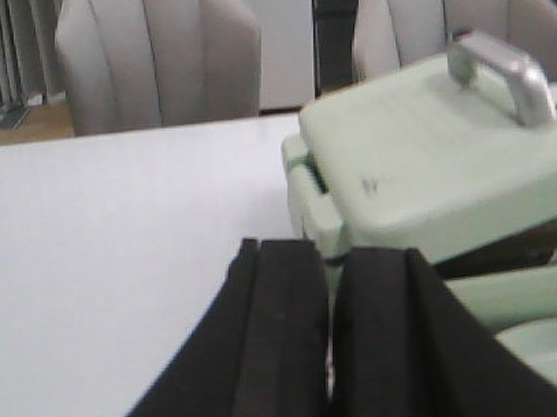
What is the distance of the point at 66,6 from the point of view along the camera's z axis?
156.0 centimetres

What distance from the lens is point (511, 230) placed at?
0.39 metres

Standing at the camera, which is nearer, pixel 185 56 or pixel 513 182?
pixel 513 182

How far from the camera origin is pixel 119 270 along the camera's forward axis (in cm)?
56.6

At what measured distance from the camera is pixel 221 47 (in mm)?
1695

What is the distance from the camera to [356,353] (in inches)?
3.51

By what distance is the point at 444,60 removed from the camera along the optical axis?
0.58 metres

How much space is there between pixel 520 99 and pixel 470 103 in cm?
6.6

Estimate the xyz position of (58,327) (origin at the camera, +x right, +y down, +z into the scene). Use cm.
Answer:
(-15.2, 8.1, 49.9)

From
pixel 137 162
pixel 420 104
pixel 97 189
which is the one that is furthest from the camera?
pixel 137 162

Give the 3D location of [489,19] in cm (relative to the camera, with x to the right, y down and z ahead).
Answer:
(45.2, -40.4, 138.2)

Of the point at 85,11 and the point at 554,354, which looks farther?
the point at 85,11

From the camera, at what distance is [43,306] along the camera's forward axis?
20.68 inches

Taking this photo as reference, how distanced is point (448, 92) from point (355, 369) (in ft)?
1.51

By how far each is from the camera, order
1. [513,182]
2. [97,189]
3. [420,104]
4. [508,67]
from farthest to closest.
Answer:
1. [97,189]
2. [420,104]
3. [508,67]
4. [513,182]

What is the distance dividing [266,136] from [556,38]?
78.7 cm

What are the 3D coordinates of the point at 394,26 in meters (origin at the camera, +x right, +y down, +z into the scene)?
(0.244, -0.382, 1.369)

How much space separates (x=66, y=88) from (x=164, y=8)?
1.073ft

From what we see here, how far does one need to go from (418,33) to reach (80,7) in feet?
2.58

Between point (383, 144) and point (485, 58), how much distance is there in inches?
3.71

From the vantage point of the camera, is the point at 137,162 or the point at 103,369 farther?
the point at 137,162

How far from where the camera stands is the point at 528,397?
7.2cm

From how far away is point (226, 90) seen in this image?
68.10 inches
